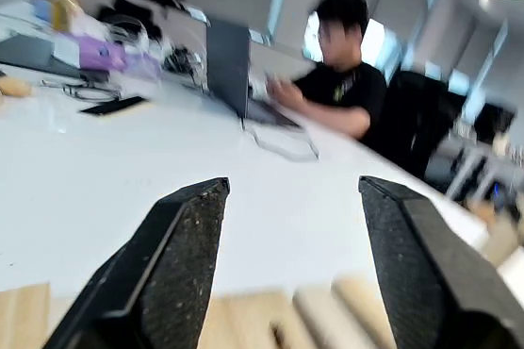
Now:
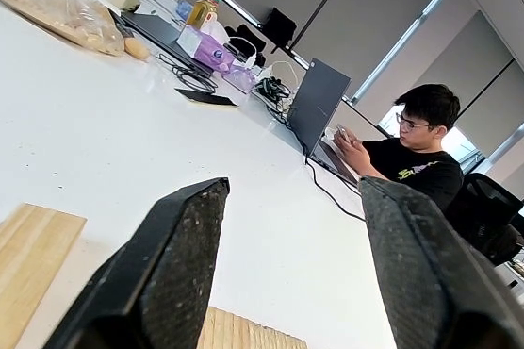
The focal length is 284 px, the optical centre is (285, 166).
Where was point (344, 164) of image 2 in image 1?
[280, 112]
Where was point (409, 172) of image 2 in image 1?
[341, 92]
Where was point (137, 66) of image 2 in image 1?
[25, 105]
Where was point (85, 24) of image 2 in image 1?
out of view
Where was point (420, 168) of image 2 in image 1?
[349, 85]
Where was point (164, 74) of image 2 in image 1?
[58, 100]
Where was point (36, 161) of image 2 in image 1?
out of view
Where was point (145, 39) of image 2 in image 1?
[18, 69]
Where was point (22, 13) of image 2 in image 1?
out of view
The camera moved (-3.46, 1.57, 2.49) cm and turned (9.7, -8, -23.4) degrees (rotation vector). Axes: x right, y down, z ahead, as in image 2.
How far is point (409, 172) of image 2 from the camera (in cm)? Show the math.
Match in image 1: (341, 92)
Lens distortion: small
Corrected for the turn = (341, 92) rotated by (-9.7, 8, 23.4) degrees = (397, 175)
Parallax in x = 397 − 409 = -12 px
Pixels from centre = 397 − 285 = 112 px
Depth = (focal length × move right − pixels from centre × move ahead) / parallax = (284 × (-3.46) − 112 × 2.49) / (-12) = (-982.64 − 278.88) / (-12) = -1261.52 / (-12) = 105.1 cm
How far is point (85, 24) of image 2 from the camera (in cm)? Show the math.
Match in image 1: out of view, so can't triangulate
Estimated depth ≈ 41.6 cm
